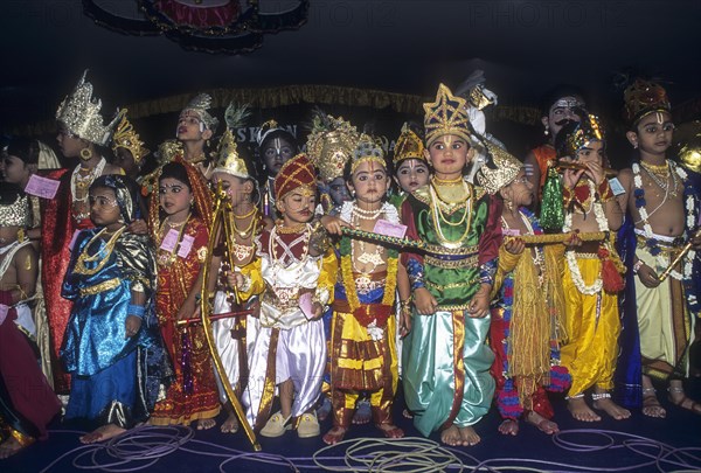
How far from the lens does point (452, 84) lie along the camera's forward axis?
26.3 feet

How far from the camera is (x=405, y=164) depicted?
3854mm

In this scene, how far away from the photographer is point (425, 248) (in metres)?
3.37

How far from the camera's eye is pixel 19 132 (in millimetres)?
8656

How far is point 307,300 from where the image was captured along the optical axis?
11.4 ft

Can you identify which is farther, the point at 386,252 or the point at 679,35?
the point at 679,35

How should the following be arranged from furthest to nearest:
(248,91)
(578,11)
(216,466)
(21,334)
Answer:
(248,91) > (578,11) > (21,334) > (216,466)

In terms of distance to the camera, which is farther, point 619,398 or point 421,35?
point 421,35

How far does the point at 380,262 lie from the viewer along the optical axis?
11.5 ft

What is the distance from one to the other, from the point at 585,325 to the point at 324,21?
160 inches

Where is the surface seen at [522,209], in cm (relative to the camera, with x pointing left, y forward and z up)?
(-120, 381, 19)

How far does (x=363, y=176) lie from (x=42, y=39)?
15.5 feet

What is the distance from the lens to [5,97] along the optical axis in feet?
26.1

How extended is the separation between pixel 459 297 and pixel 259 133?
7.86 feet

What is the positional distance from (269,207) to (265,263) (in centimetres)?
119

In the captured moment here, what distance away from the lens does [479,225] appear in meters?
3.42

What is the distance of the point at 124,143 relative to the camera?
4.54 metres

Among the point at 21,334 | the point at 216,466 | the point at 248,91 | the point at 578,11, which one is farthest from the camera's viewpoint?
the point at 248,91

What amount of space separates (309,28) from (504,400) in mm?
4420

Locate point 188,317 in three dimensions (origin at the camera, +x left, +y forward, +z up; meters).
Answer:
(1.08, 3.63, -0.54)

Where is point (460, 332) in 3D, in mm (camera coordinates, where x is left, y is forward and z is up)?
(-691, 3412, -600)

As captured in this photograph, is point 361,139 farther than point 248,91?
No

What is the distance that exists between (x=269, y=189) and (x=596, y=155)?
259 cm
